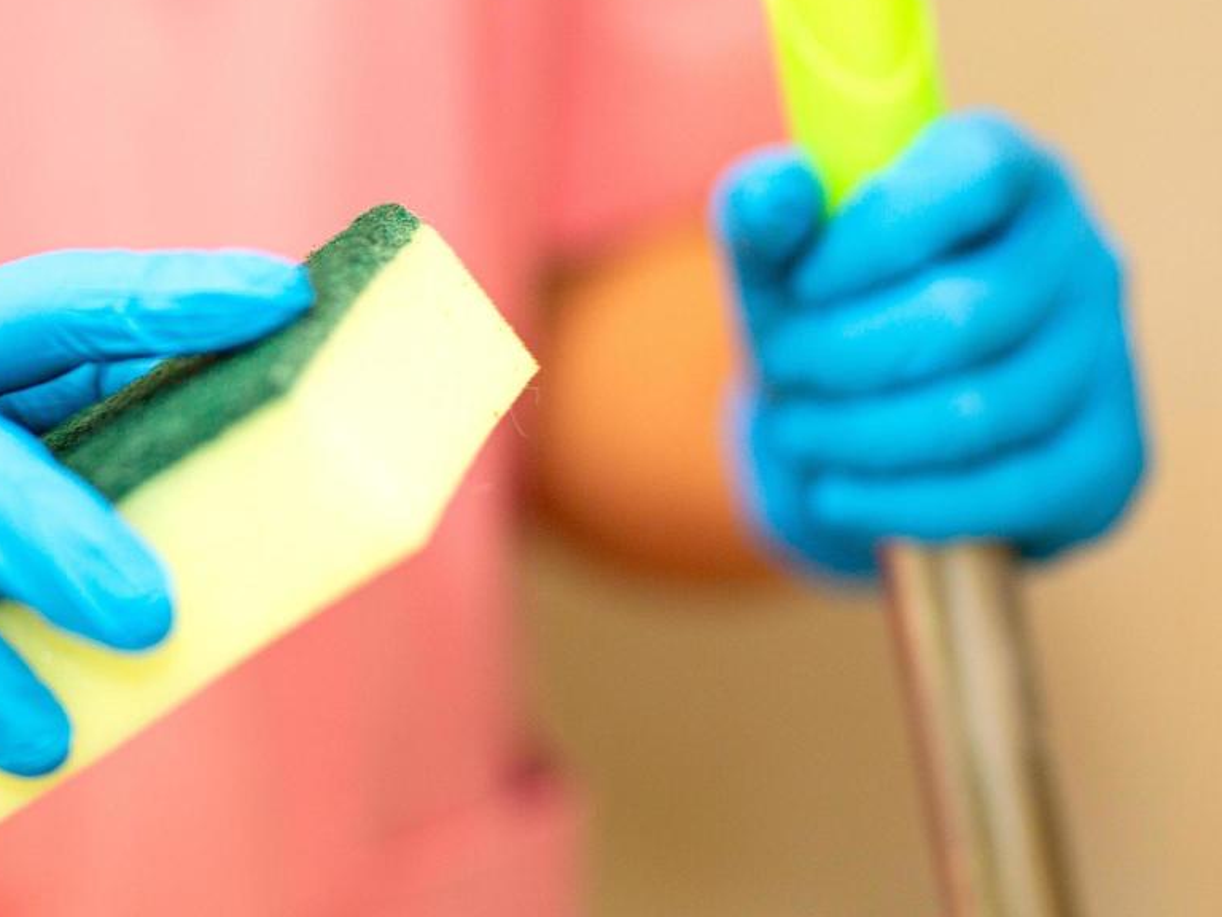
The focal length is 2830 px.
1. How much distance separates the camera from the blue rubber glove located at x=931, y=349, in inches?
about 23.4 inches
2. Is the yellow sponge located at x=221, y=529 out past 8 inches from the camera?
yep
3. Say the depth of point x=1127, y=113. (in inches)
about 31.2 inches
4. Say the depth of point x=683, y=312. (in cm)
about 74.3 centimeters
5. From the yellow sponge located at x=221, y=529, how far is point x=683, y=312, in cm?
about 34.1 centimeters
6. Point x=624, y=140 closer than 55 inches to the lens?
yep
